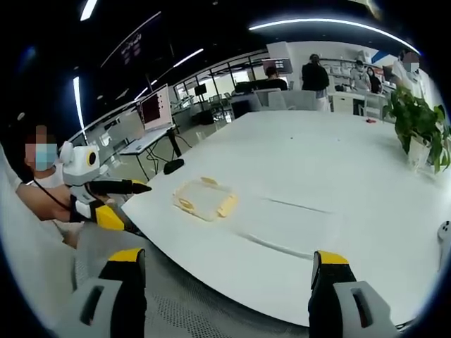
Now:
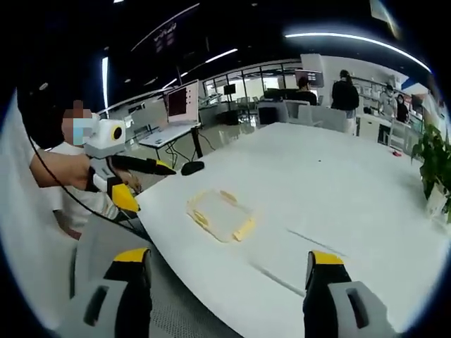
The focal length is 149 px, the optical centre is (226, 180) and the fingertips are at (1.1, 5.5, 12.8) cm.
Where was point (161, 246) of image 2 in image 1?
[153, 238]
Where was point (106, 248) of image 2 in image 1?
[103, 244]
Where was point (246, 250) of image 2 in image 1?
[231, 223]
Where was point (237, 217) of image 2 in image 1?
[220, 197]
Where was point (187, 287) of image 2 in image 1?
[183, 268]
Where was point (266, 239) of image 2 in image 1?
[249, 211]
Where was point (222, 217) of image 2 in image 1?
[205, 200]
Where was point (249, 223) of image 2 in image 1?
[231, 199]
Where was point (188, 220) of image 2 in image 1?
[175, 210]
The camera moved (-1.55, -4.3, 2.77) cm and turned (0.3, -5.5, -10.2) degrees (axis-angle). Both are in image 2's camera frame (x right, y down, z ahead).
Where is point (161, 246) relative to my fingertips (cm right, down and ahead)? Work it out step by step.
Same point in image 1: (153, 238)
Lens distortion: too large to triangulate
Estimated depth ≈ 30.1 cm
Right of the camera ≈ -15.2 cm
Down from the camera ≈ 15.7 cm
From the fingertips = (right, down, depth) - fingertips = (-15.2, 15.7, 30.1) - (1.1, 5.5, 12.8) = (-16.3, 10.2, 17.3) cm
Between the fingers? no
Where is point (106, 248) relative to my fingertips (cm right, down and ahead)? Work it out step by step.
Same point in image 1: (103, 244)
Lens distortion: too large to triangulate
Estimated depth ≈ 18.1 cm
Right of the camera ≈ -21.5 cm
Down from the camera ≈ 12.4 cm
From the fingertips = (right, down, depth) - fingertips = (-21.5, 12.4, 18.1) - (1.1, 5.5, 12.8) = (-22.6, 6.9, 5.3) cm
Between the fingers? no
